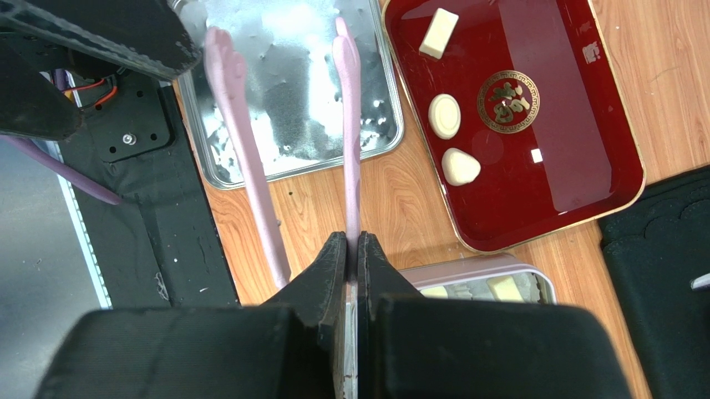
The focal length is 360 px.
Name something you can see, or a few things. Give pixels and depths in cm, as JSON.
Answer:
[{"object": "chocolate", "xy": [444, 116], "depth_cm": 30.4}, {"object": "red tray", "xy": [567, 124], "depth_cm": 31.4}]

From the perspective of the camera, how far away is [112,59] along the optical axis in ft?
0.27

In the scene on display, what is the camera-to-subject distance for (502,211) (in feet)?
1.05

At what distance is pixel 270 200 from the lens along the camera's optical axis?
0.445 feet

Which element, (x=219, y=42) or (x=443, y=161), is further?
(x=443, y=161)

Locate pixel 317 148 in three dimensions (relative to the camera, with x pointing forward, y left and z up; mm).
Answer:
(323, 30, 45)

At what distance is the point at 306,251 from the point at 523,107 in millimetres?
234

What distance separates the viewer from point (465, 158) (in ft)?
1.00

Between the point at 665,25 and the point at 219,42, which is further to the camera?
the point at 665,25

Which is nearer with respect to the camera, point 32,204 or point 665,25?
point 665,25

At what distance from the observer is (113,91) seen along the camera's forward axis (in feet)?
1.03

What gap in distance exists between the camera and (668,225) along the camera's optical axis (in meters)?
0.31

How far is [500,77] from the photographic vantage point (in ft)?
1.03

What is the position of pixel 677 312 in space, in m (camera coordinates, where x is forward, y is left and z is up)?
(0.314, -0.290, -0.101)

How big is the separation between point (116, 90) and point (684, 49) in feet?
1.64

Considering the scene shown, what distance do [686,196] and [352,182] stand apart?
1.127ft

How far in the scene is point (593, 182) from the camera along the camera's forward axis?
1.038ft

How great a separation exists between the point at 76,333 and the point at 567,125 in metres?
0.36
